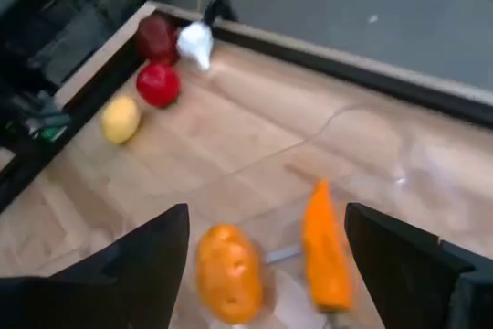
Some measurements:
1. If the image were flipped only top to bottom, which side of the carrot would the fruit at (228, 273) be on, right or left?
left
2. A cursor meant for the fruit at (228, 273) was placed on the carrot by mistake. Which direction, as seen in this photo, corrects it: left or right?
left
